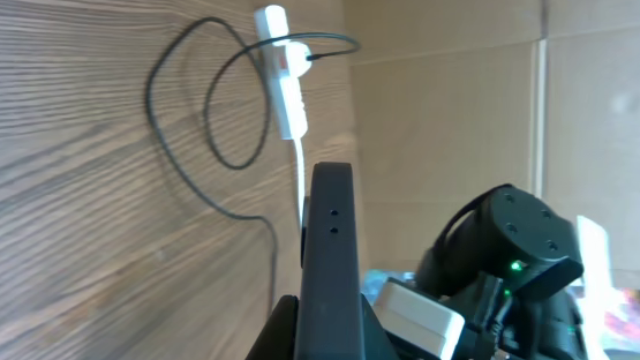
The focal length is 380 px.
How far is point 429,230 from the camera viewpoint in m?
1.04

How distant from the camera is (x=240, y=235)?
50.5 centimetres

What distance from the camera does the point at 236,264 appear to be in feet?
1.63

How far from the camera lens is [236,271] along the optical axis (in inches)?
19.57

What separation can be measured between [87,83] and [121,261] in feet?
0.51

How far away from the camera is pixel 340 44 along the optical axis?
3.027 feet

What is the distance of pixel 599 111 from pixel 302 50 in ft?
2.25

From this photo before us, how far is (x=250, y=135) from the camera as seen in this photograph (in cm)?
53.7

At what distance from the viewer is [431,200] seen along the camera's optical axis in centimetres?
101.5

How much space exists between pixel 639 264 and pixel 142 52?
1.12m

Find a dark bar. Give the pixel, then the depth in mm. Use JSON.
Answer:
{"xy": [330, 250], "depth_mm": 87}

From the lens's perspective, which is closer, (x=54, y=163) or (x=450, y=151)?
(x=54, y=163)

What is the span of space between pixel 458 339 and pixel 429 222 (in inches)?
34.97

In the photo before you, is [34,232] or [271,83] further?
[271,83]

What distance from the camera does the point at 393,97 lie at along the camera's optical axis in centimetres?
96.9

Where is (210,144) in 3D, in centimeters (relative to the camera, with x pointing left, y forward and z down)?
(13.3, 45.3, -4.3)

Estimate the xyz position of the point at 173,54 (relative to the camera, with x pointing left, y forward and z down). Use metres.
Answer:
(0.158, 0.399, -0.135)

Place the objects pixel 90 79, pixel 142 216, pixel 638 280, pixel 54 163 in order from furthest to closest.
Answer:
pixel 638 280 → pixel 142 216 → pixel 90 79 → pixel 54 163
